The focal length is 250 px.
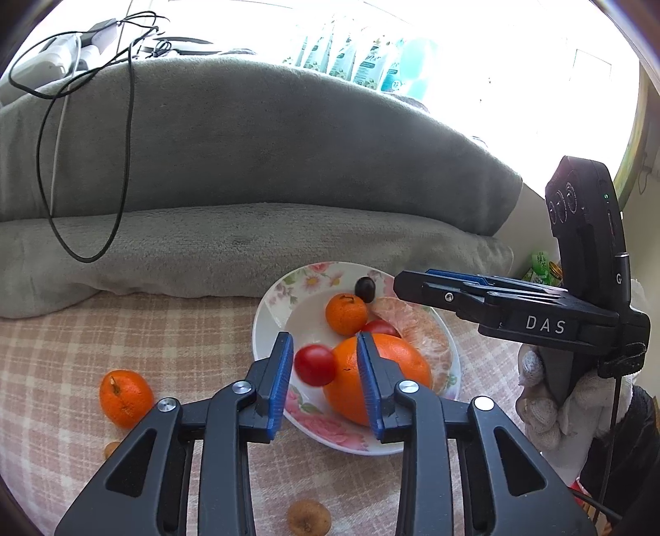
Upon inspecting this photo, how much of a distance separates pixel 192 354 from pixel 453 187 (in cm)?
33.5

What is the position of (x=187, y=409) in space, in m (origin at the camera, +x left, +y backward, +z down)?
(0.046, -0.066, 0.045)

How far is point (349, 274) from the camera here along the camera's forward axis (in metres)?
0.250

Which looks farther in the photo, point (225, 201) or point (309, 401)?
point (225, 201)

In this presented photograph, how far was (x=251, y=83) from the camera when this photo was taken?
0.145m

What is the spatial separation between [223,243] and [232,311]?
64mm

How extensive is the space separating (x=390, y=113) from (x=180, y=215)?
20.6cm

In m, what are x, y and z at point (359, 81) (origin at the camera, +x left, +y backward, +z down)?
(-0.083, -0.487, -0.474)

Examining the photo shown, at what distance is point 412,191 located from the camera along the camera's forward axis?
0.268m

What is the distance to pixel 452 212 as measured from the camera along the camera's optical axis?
1.022ft

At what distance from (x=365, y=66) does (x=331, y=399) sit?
26.30 inches

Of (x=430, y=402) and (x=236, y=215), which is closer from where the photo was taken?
(x=430, y=402)

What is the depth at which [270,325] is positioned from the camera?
0.603 feet

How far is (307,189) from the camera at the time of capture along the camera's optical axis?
0.229m

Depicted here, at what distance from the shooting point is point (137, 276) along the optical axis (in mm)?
164

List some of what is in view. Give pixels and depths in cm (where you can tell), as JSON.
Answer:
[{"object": "dark plum", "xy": [365, 287], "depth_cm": 23.2}, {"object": "grey blanket roll", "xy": [248, 243], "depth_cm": 19.7}, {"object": "black cable", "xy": [124, 124]}, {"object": "small mandarin", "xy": [345, 313], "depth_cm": 20.5}, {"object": "floral plate", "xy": [272, 318], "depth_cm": 19.0}, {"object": "red cherry tomato", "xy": [316, 365], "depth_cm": 11.7}]

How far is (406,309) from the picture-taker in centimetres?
22.4

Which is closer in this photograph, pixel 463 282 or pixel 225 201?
pixel 463 282
